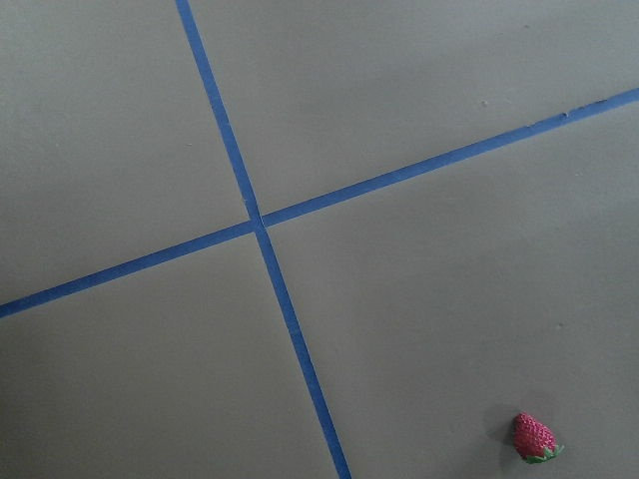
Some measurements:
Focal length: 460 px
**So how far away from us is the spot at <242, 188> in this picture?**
Approx. 37.9 cm

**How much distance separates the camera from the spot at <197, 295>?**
Approx. 37.8 cm

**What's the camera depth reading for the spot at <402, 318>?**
Approx. 37.8 cm

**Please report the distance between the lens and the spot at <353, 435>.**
Approx. 37.8 cm

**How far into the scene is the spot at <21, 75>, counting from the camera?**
Approx. 38.0 cm

